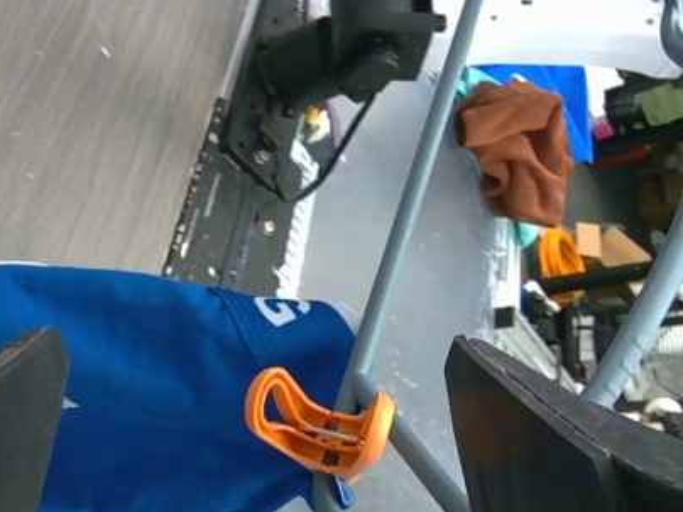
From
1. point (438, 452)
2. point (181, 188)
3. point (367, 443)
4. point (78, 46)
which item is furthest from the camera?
point (438, 452)

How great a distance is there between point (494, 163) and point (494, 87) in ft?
0.32

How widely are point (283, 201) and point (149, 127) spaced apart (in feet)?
0.46

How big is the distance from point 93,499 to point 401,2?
0.40 meters

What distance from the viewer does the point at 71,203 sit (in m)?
0.41

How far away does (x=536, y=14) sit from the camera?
0.52 metres

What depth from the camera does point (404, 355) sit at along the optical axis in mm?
713

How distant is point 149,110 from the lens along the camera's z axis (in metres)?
0.48

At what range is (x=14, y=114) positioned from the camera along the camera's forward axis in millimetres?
388

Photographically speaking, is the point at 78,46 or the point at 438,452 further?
the point at 438,452

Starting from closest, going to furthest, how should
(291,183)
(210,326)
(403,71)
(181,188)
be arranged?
(210,326) < (181,188) < (403,71) < (291,183)

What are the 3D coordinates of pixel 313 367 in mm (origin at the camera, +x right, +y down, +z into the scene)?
(-8, 32, 209)

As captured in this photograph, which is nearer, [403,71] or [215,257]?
[215,257]

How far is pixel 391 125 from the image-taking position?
79.4 cm

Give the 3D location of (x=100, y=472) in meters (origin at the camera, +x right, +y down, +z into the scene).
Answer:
(-0.076, 0.068, 0.222)

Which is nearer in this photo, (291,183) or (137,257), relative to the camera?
(137,257)

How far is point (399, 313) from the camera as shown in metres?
0.72

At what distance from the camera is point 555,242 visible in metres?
3.93

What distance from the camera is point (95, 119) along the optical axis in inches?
17.28

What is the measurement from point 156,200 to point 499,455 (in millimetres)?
386

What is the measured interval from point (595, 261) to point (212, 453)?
425.1cm

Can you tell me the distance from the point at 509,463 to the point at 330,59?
1.537 feet

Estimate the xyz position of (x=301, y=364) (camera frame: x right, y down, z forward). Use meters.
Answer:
(-0.012, 0.031, 0.209)
